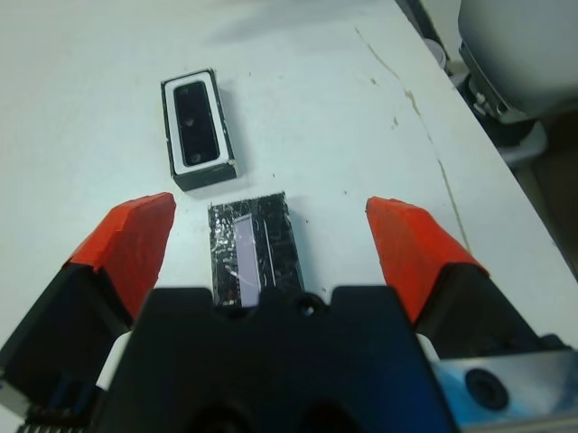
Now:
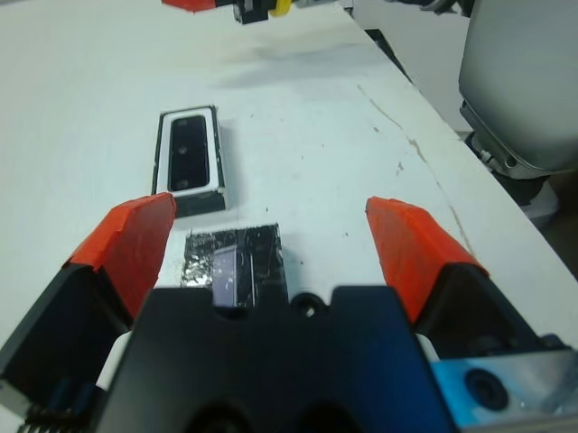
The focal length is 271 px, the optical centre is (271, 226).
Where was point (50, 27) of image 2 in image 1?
out of view
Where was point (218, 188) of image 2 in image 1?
[228, 160]
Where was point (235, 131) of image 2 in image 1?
[235, 93]
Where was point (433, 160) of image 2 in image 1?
[427, 113]
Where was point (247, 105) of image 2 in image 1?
[244, 61]
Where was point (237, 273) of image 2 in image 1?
[255, 237]
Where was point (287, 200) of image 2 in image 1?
[291, 164]
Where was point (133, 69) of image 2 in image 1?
[119, 25]
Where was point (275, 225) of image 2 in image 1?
[282, 193]
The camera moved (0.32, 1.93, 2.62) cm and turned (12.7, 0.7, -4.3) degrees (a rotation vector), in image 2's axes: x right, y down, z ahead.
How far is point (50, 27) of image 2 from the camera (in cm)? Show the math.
Match in image 1: out of view, so can't triangulate
Depth by eye ≈ 49.0 cm
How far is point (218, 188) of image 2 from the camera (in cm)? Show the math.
Match in image 1: (228, 160)
Lens distortion: small
Without the rotation = (228, 160) rotated by (-12.7, -0.7, 4.3) degrees = (229, 218)
Parallax in y = 218 − 188 = 30 px
Pixels from centre = 218 − 226 = -8 px
Depth = (focal length × move down − pixels from centre × move ahead) / parallax = (271 × 1.93 − (-8) × 2.62) / 30 = (523.03 − (-20.96)) / 30 = 543.99 / 30 = 18.1 cm
